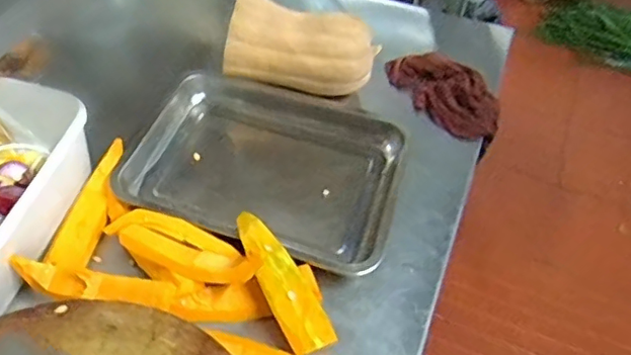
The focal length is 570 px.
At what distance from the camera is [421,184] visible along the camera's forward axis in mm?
779

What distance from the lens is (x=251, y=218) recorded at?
2.158ft

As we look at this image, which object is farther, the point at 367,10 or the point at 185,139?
the point at 367,10

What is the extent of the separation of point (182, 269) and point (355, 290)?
0.202 m

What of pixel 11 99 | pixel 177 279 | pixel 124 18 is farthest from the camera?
pixel 124 18

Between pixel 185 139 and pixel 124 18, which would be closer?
pixel 185 139

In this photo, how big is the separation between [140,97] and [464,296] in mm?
1108

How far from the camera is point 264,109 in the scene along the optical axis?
85.9 centimetres

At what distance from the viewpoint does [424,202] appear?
2.504 ft

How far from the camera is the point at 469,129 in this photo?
886 mm

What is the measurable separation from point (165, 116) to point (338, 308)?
0.384m

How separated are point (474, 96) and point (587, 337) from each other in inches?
36.90

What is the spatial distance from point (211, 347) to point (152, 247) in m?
0.165

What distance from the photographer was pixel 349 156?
2.771 ft

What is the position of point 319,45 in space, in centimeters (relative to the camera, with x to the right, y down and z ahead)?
(0.3, -19.2, 82.4)

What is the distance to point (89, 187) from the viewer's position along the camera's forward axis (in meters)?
0.730

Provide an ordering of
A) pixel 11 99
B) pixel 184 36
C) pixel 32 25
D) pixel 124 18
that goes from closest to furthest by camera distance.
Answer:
pixel 11 99, pixel 32 25, pixel 124 18, pixel 184 36

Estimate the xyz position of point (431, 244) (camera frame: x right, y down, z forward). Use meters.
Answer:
(0.138, 0.081, 0.730)

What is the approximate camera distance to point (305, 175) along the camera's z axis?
0.818m

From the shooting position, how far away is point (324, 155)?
0.838m

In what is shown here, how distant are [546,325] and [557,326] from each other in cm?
2.6

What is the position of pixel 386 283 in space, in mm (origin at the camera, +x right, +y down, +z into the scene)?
(78, 122, 687)
